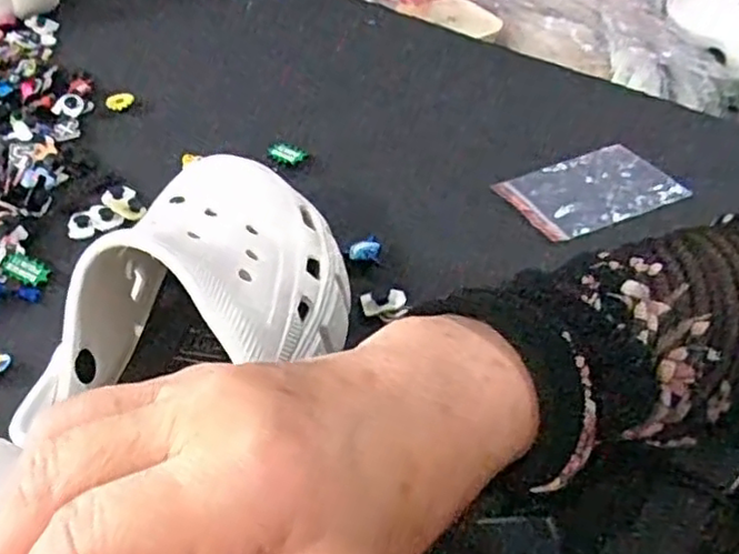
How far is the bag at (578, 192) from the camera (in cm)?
47.5
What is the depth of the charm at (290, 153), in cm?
52.3
